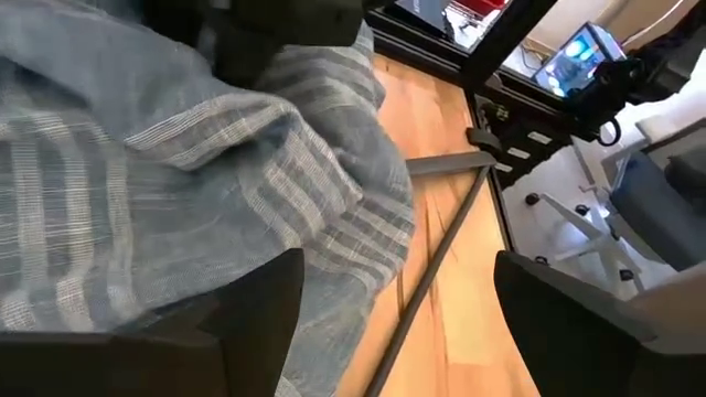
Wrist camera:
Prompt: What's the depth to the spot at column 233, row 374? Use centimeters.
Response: Approx. 6.9 cm

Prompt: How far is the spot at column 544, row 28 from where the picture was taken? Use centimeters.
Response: Approx. 288.2 cm

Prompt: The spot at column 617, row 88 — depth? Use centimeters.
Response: Approx. 54.3 cm

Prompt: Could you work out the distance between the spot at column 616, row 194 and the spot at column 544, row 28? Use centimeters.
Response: Approx. 219.2 cm

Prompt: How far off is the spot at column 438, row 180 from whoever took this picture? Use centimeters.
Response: Approx. 40.8 cm

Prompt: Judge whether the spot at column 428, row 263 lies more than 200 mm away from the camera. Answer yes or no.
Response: Yes

